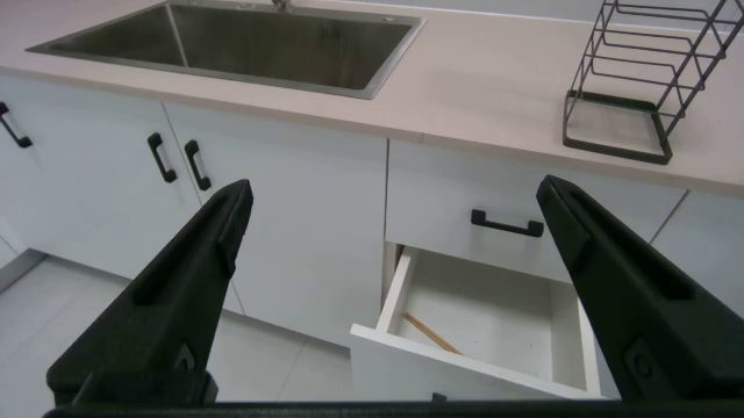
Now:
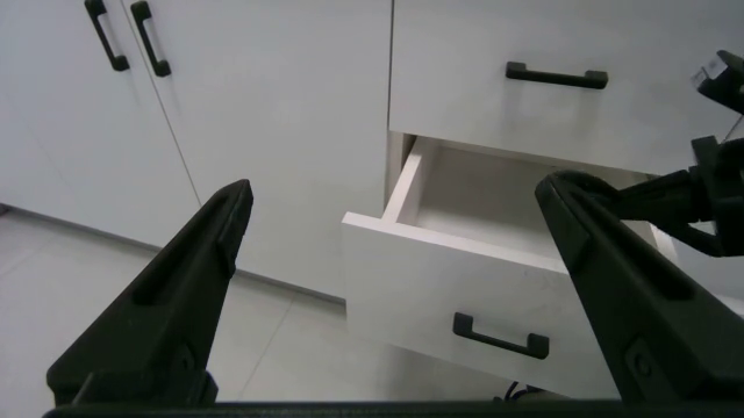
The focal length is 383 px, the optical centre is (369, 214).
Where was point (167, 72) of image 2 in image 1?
[208, 186]
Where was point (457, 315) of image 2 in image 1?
[434, 394]
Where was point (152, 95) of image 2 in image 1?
[194, 197]
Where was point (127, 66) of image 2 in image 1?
[175, 177]
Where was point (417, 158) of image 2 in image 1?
[407, 259]
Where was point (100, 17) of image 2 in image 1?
[158, 148]
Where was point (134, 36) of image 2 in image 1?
[183, 160]
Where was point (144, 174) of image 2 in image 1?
hidden
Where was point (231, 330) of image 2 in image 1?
[250, 370]
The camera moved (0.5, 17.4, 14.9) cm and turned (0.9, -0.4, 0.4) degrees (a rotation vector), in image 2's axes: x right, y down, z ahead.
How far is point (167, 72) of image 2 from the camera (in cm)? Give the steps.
In image 1: (208, 186)
Lens distortion: small
With the camera's turn undone = (208, 186) rotated by (-0.9, 0.4, -0.4) degrees = (211, 193)
Parallax in y = 193 - 72 = 121 px
Pixels from centre = 193 - 214 = -21 px
Depth = (focal length * move down - pixels from centre * move ahead) / parallax = (383 * 17.4 - (-21) * 14.9) / 121 = (6664.2 - (-312.9)) / 121 = 6977.1 / 121 = 57.7 cm
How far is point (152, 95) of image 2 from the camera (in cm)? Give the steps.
In image 1: (194, 197)
Lens distortion: small
With the camera's turn undone = (194, 197) rotated by (-0.9, 0.4, -0.4) degrees = (197, 204)
Parallax in y = 204 - 95 = 109 px
Pixels from centre = 204 - 214 = -10 px
Depth = (focal length * move down - pixels from centre * move ahead) / parallax = (383 * 17.4 - (-10) * 14.9) / 109 = (6664.2 - (-149)) / 109 = 6813.2 / 109 = 62.5 cm
